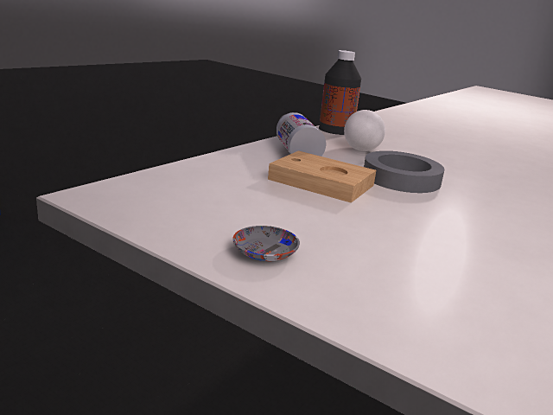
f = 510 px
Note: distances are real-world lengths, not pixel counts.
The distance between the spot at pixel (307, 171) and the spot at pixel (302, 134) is 4.0 inches.
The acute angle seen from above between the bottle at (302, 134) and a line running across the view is 78 deg.
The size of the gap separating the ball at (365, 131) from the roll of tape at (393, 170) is 1.8 inches.
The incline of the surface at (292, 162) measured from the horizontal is 3 deg.
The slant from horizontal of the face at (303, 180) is 90 deg.
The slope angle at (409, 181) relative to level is 90 deg.
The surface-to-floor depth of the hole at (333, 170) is 0.2 inches.
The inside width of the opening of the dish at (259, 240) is 2.3 inches.
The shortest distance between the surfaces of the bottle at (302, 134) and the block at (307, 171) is 0.3 inches.
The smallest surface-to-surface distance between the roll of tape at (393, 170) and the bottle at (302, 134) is 2.3 inches.
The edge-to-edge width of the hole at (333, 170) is 1.4 inches.
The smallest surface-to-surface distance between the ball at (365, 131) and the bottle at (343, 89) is 2.5 inches.
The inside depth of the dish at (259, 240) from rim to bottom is 0.4 inches.
